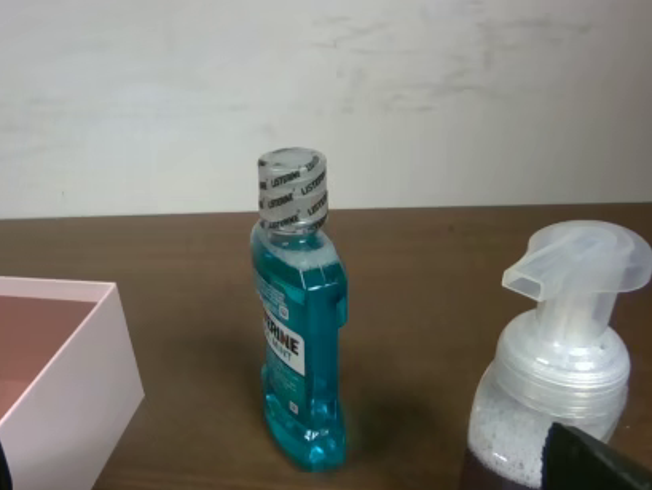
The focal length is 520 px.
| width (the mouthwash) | 42 millimetres |
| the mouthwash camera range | 252 millimetres |
